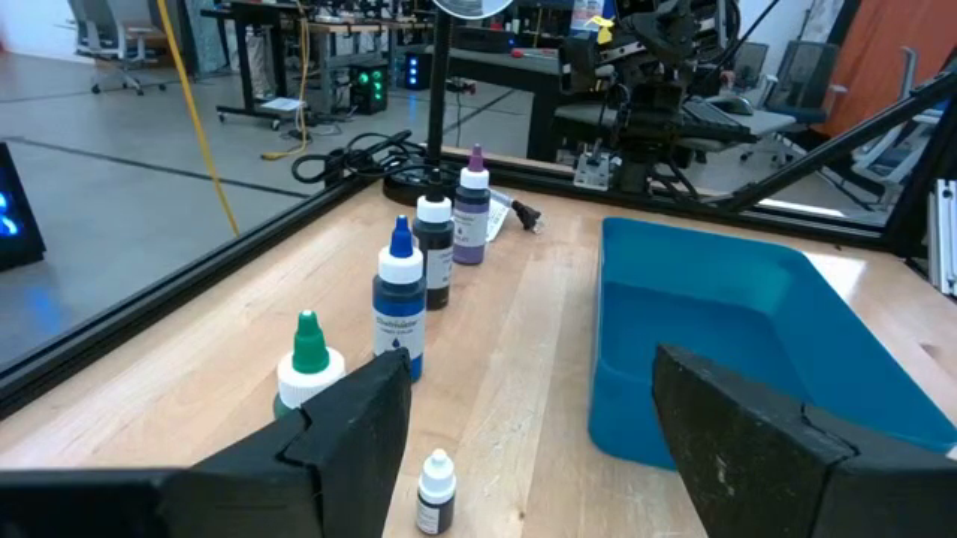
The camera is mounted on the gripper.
Question: Moving left or right — which one takes the gripper away from the white cap located at (x=437, y=478)?
Answer: Right

Question: Does the purple-tipped bottle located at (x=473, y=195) lie to the left of the claw here?
Answer: Yes

Question: To get the purple-tipped bottle onto the white cap located at (x=437, y=478), is the required image direction down or up?
Answer: Down

Question: With respect to the camera, is the purple-tipped bottle moved farther or closer when it's brought to the white cap located at (x=437, y=478)?
Answer: Closer

